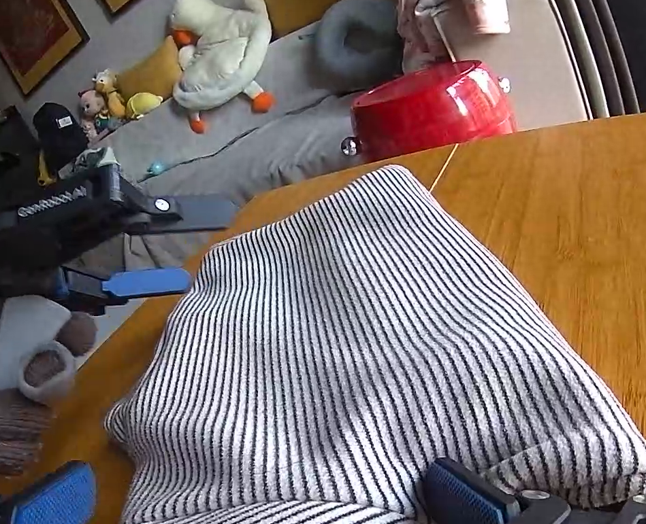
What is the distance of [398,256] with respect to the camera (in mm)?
260

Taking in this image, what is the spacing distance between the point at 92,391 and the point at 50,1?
2576 mm

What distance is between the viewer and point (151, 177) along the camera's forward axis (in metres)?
2.096

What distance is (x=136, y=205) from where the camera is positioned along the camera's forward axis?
20.2 cm

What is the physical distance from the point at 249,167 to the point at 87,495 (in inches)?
49.17

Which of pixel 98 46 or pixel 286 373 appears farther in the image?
pixel 98 46

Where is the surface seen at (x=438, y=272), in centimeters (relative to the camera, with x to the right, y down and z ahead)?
(5.4, 0.4, 23.6)

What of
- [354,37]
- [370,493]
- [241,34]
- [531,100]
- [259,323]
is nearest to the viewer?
[370,493]

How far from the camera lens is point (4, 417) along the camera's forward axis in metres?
0.197

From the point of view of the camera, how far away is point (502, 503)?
3.55 inches

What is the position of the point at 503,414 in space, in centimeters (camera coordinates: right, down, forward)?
(5.8, 4.5, 14.8)

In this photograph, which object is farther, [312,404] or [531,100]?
[531,100]

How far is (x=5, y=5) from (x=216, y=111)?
1.628 metres

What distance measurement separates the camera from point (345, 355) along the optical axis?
0.205m

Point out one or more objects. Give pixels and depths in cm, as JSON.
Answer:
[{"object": "brown knit glove", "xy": [7, 416], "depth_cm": 19.8}]

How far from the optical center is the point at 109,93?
2267 mm

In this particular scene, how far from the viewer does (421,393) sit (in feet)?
0.549

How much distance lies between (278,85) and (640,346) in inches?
67.31
